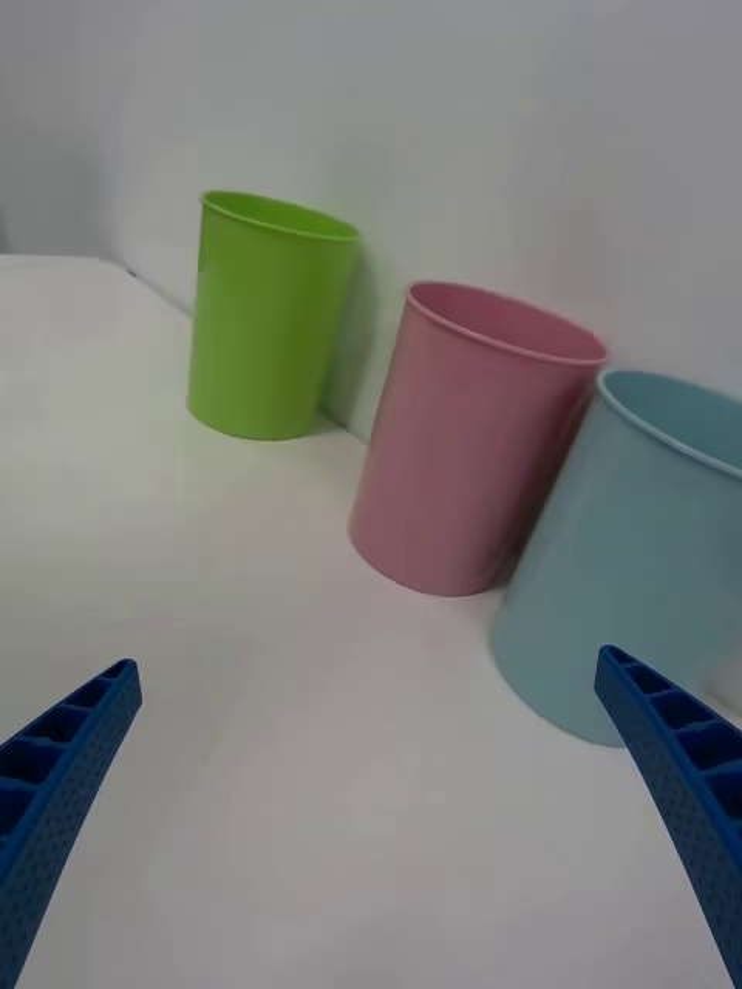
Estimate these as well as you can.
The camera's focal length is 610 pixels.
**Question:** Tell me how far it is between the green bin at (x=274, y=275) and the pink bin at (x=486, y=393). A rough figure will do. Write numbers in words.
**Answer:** Twenty-six centimetres.

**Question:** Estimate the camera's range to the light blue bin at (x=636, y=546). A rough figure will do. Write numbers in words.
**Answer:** Thirty-six centimetres.

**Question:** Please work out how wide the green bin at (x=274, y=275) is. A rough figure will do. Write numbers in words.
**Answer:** Fifteen centimetres.

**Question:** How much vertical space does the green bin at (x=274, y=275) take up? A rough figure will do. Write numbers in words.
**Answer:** Twenty-two centimetres.

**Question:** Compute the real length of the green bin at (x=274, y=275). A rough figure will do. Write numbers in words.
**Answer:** Twenty-six centimetres.

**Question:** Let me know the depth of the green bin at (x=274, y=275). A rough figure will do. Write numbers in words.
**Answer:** Fifty-six centimetres.

